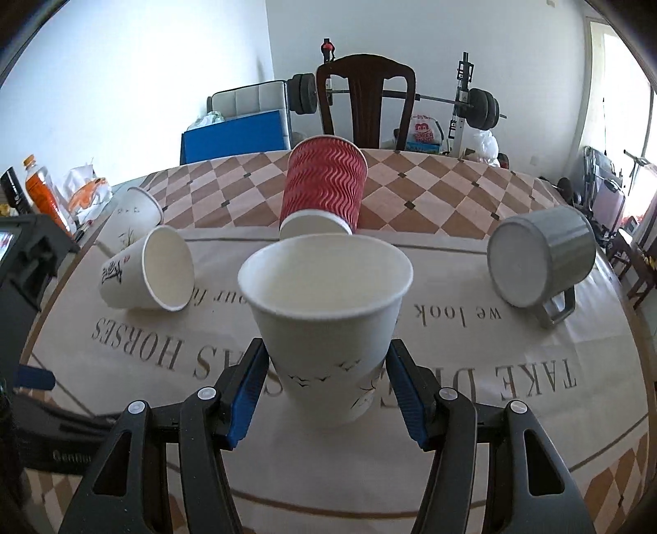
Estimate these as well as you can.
[INFO] farther object (the point at (307,72) | the point at (224,329)): the point at (307,72)
[INFO] distance from the point at (247,379) to the point at (402,175): 0.356 m
[INFO] depth excess of the point at (190,188) over the point at (375,216): 0.100 m
[INFO] depth gap the point at (402,175) vs the point at (247,379): 0.266 m
[INFO] viewer distance to the point at (314,96): 1.483 m
[INFO] direct distance the point at (314,96)–the point at (224,329): 1.872 m
